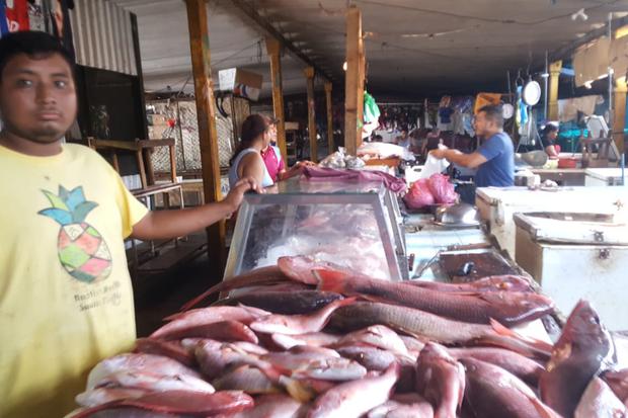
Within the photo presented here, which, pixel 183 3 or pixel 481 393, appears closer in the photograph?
pixel 481 393

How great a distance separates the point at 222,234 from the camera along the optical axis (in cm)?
645

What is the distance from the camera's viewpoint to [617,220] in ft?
11.0

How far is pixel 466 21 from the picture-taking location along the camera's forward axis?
8.52m

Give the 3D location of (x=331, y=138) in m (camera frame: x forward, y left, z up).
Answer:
(17.23, -0.71, 2.83)

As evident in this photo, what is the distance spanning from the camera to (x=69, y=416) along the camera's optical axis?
1.09m

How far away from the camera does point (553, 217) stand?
11.5 ft

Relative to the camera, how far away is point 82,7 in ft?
18.7

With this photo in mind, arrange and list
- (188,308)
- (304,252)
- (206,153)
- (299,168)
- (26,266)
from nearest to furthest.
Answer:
(26,266) < (188,308) < (304,252) < (299,168) < (206,153)

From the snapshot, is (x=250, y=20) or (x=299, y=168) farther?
(x=250, y=20)

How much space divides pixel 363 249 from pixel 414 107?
2143 cm

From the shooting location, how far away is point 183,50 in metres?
9.70

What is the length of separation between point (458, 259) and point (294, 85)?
1521cm

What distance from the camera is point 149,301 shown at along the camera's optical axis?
5.84 meters

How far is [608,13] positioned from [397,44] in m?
4.31

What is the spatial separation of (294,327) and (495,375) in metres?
0.63

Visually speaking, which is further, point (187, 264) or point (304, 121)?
point (304, 121)

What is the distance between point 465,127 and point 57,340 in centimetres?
1874

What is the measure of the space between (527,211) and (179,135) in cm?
1180

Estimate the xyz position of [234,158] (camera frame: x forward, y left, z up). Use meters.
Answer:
(4.90, 0.90, 0.57)

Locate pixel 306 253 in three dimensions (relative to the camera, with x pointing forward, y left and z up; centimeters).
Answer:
(245, 4, -25)

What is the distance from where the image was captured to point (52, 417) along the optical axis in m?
1.58

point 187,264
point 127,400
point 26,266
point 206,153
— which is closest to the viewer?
point 127,400
